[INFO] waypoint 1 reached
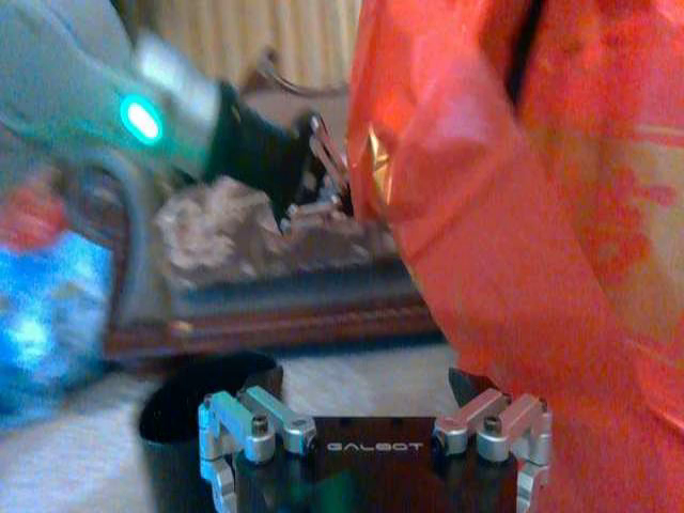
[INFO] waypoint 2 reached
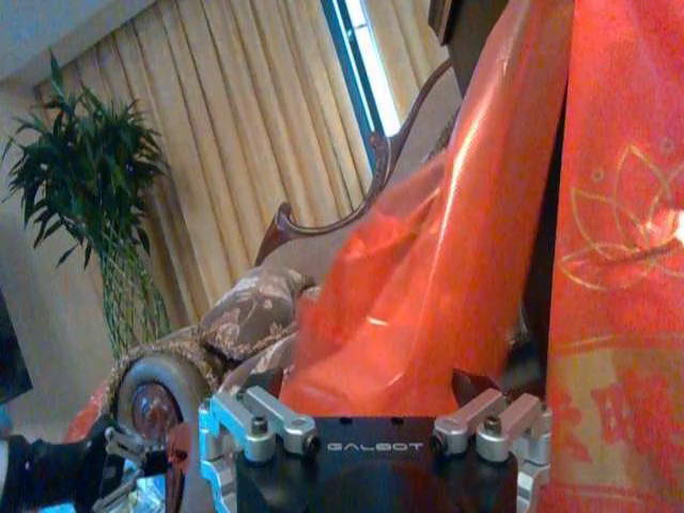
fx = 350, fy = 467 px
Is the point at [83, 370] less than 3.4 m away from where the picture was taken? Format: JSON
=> {"answer": true}
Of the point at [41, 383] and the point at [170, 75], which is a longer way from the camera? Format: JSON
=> {"answer": "point at [170, 75]"}
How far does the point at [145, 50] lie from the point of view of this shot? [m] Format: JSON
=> {"answer_m": 2.53}
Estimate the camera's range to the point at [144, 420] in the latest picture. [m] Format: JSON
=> {"answer_m": 1.06}
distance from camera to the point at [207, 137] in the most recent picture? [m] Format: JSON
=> {"answer_m": 2.54}
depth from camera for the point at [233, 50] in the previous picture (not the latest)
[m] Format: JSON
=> {"answer_m": 2.40}
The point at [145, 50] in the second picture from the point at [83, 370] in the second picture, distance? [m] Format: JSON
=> {"answer_m": 1.73}
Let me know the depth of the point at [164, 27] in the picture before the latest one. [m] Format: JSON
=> {"answer_m": 2.39}
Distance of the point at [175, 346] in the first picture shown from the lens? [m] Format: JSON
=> {"answer_m": 1.07}
